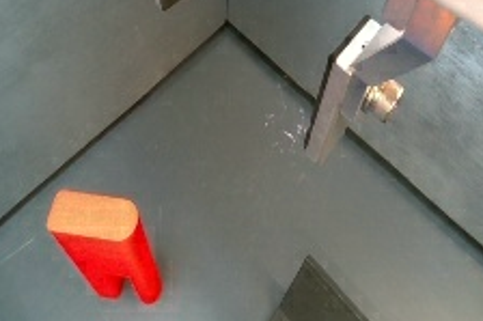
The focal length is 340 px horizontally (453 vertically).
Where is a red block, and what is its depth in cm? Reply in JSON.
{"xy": [104, 235], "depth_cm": 18.9}
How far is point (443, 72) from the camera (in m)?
0.283
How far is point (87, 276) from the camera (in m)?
0.238
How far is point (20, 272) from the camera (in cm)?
28.1
